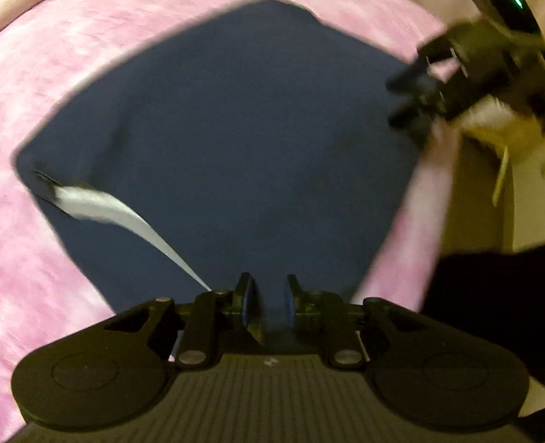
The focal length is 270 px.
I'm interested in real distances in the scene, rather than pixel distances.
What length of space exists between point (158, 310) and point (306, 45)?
0.33 metres

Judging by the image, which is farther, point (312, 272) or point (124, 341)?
point (312, 272)

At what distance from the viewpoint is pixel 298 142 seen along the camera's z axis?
8.62 inches

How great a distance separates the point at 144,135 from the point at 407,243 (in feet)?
0.80

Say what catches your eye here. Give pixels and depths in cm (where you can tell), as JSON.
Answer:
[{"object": "pale wall", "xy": [532, 189]}, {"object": "pink blanket", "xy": [44, 96]}, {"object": "dark navy garment", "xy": [233, 140], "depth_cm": 21.2}]

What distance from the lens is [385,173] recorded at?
224mm

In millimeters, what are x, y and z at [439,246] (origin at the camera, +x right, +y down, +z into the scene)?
(154, 23, 209)

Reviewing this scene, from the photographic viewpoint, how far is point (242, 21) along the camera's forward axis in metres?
0.29

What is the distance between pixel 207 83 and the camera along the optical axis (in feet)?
0.76

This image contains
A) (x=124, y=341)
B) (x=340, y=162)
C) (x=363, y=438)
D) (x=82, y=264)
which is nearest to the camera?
(x=363, y=438)

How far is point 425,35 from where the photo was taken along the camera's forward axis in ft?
1.31

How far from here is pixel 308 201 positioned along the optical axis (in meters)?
0.20

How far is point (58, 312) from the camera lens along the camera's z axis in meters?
0.15

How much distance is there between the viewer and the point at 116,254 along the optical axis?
170mm

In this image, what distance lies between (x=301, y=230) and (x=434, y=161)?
178mm

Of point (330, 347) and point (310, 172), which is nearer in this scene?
point (330, 347)

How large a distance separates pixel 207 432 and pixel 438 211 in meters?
0.26

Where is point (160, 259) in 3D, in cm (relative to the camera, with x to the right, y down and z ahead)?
(-7.9, 2.6, 17.4)
